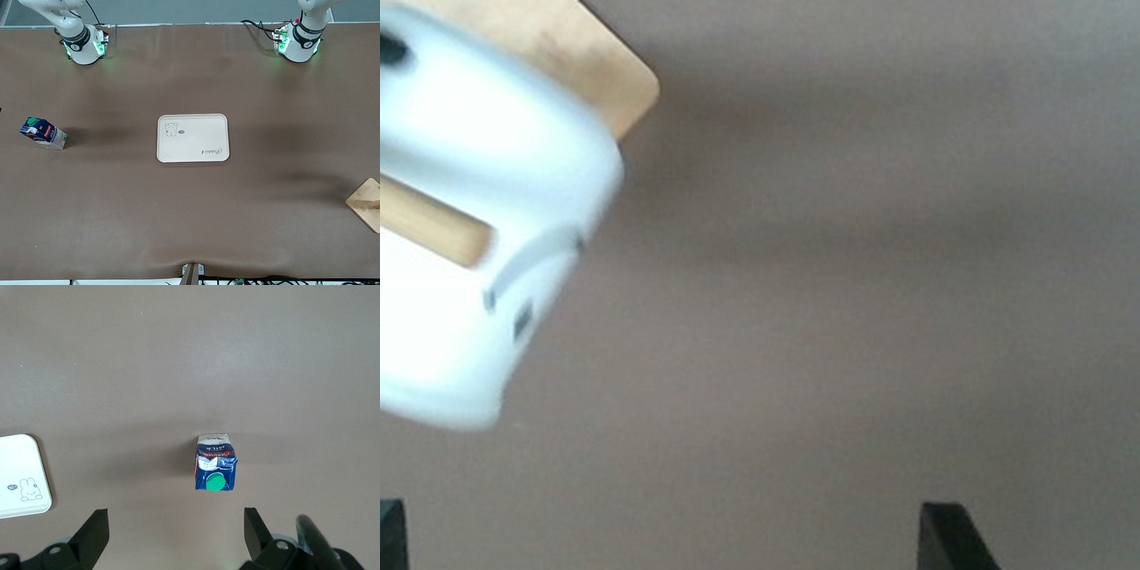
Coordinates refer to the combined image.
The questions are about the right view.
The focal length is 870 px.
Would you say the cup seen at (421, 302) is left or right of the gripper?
For the cup seen at (421, 302), it's left.
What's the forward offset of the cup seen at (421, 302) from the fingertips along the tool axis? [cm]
I'd say 4.7 cm.
